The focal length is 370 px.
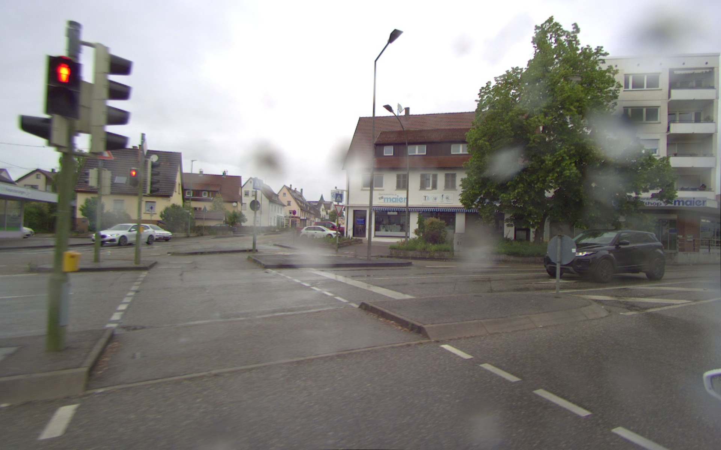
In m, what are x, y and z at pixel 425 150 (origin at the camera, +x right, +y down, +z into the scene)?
(5.66, -6.79, 33.75)

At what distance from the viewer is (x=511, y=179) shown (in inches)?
853

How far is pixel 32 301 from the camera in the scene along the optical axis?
643 cm

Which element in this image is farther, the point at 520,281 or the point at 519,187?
the point at 519,187

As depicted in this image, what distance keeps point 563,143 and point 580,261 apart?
11546 mm

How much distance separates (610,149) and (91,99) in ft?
76.1

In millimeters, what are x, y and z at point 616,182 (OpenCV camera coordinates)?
(16485, -2824, 24090)

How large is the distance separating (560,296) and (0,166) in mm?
110378

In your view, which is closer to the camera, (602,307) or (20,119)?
(20,119)

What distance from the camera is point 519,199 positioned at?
21.5 metres

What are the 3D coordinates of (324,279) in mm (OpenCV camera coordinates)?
(-1039, 1315, 9853)

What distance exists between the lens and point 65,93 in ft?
11.8

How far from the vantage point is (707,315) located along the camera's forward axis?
661 cm

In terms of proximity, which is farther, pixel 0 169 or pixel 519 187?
pixel 0 169

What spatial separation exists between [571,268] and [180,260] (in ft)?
43.6

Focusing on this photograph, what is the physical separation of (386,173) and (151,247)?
66.3 ft

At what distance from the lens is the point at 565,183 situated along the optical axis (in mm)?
22754

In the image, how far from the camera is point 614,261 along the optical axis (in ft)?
37.8

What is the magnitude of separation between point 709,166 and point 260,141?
121ft

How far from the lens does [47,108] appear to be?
3461 millimetres

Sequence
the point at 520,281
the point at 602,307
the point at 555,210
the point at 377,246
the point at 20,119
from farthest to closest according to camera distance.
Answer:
the point at 377,246 > the point at 555,210 > the point at 520,281 > the point at 602,307 > the point at 20,119

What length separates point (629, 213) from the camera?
2382cm

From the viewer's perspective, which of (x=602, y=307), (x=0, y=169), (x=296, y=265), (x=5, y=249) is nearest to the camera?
(x=602, y=307)
